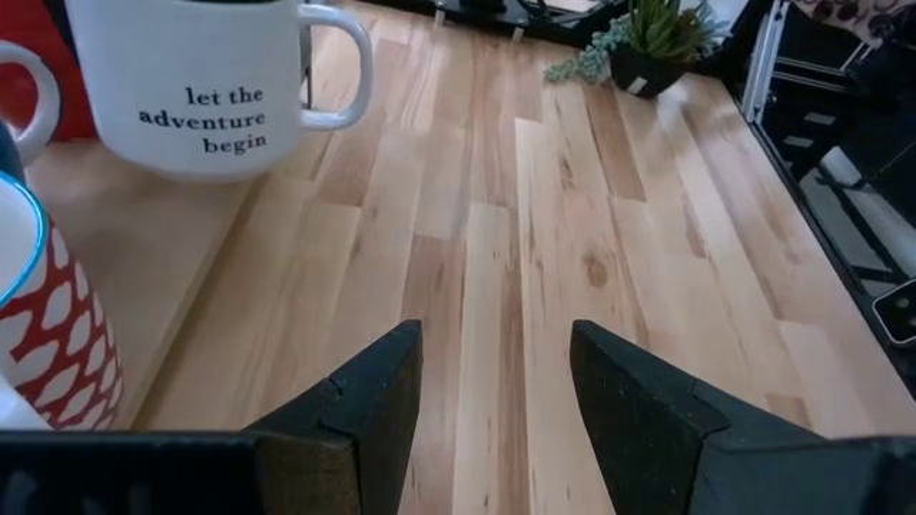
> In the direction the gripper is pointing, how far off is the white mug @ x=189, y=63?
In the gripper's forward direction, the gap from the tips to the white mug @ x=189, y=63 measures 119 mm.
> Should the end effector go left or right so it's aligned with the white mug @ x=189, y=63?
To bring the tool in line with the white mug @ x=189, y=63, nudge it left.
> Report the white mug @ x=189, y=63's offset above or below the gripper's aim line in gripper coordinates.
The gripper's vertical error to the white mug @ x=189, y=63, expressed in its own frame, is 68 mm up.
